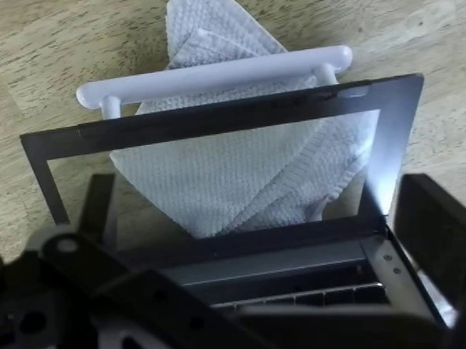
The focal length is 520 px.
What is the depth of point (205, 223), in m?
0.45
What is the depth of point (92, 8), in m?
0.37
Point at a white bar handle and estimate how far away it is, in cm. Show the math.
Position in the image: (214, 78)
Edges: (80, 104), (351, 60)
Size in the image = √((351 − 80)² + (104 − 60)²) = 275 px
Physical size ≈ 19.7 cm
Depth = focal length × physical size ÷ size in the image = 520 × 19.7 ÷ 275 = 37.3 cm
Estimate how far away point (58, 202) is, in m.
0.40
